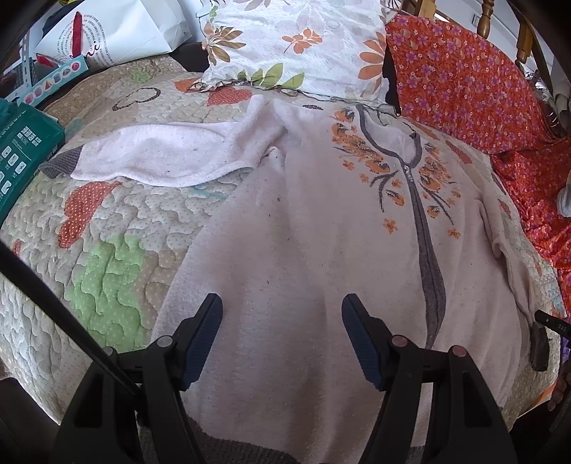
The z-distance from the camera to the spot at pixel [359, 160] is 0.26 meters.
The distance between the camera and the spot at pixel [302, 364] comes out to 0.12 meters.
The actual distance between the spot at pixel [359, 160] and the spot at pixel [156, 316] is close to 0.28 meters.
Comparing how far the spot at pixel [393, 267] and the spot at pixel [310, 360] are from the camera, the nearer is the spot at pixel [310, 360].
